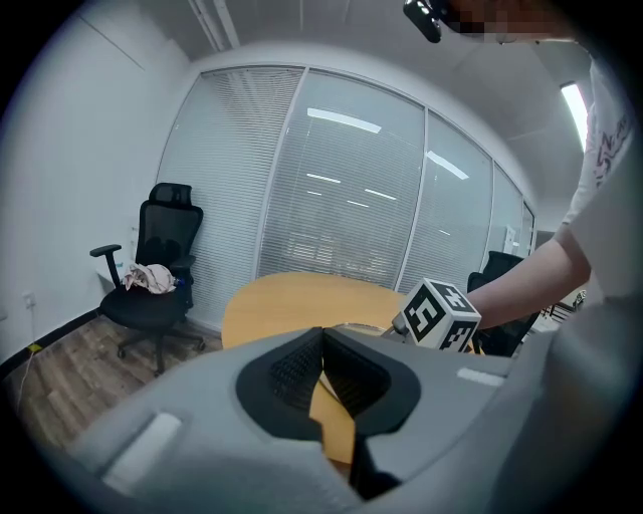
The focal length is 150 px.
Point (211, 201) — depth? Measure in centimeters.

The depth is 95.2 centimeters.

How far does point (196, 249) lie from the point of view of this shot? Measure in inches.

It's about 39.6 inches away.

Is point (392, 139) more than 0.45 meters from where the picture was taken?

Yes

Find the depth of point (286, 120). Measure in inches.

34.6 inches, roughly.

